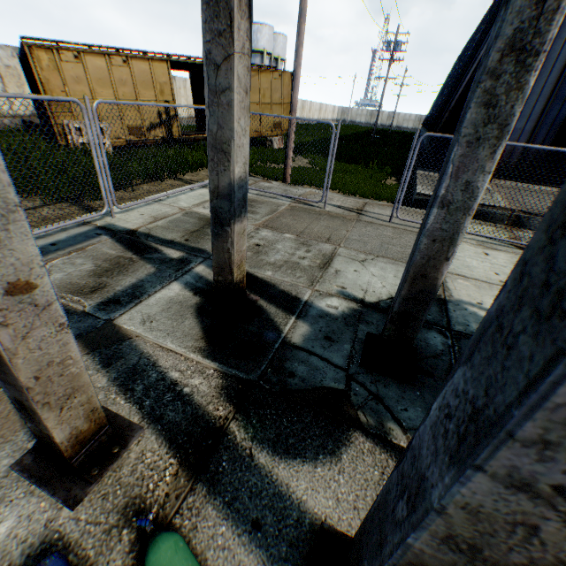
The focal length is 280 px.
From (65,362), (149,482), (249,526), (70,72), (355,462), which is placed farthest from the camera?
(70,72)

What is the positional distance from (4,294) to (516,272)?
6.35 ft

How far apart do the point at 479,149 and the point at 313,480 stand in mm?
2728

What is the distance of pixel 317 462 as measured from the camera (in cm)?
227

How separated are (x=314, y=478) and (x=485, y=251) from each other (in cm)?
653

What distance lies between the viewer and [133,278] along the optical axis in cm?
425

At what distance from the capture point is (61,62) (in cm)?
1064

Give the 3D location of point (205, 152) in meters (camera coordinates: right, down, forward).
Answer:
(-3.55, -5.98, 12.98)

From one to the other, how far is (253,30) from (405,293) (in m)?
56.1

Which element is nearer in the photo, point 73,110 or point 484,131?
point 484,131

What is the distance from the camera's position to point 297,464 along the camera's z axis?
2.24m

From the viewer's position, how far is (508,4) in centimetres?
166

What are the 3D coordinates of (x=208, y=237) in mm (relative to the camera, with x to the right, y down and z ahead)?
(-1516, -924, 5742)

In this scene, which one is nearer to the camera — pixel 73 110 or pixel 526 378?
pixel 526 378

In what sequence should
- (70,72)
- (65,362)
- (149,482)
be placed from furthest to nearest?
(70,72), (149,482), (65,362)

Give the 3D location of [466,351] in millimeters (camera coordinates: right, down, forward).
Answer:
(504, 188, 778)

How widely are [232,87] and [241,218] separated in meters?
1.24

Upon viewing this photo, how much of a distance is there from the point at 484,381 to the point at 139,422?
2627 mm

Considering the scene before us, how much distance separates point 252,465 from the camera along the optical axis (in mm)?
2207

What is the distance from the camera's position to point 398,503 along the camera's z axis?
96cm

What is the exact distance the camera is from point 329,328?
3.68m

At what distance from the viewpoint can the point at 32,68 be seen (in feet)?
34.3

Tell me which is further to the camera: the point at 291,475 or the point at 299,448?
the point at 299,448
